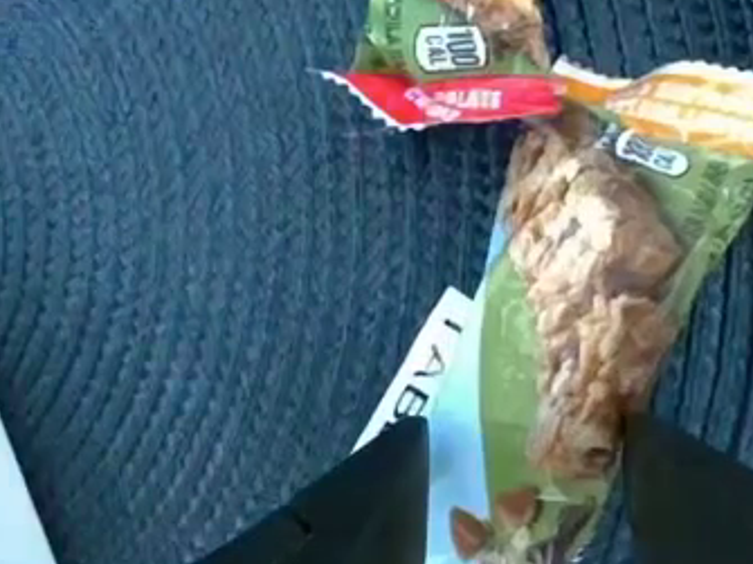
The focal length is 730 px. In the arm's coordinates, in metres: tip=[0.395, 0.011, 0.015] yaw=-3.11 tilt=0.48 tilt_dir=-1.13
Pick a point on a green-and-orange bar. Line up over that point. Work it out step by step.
Green-and-orange bar: at (605, 282)
Spot straight below the gripper: (530, 450)
Error right in the image ≈ 0.012 m
Error up in the image ≈ 0.025 m
Image right, in the arm's axes = (cos(yaw), sin(yaw)) = (cos(-3.11), sin(-3.11)) = (-1.000, -0.032)
Image up, in the arm's axes = (-sin(yaw), cos(yaw)) = (0.032, -1.000)
Move = error right × image right + error up × image up = 0.012 × (-1.000, -0.032) + 0.025 × (0.032, -1.000) = (-0.011, -0.025) m
Goal = tip + move = (0.395, 0.011) + (-0.011, -0.025) = (0.384, -0.014) m
Distance to move = √((-0.011)² + (-0.025)²) = 0.027 m
Already lined up (within 0.02 m)? 0.027 ≥ 0.02, so no
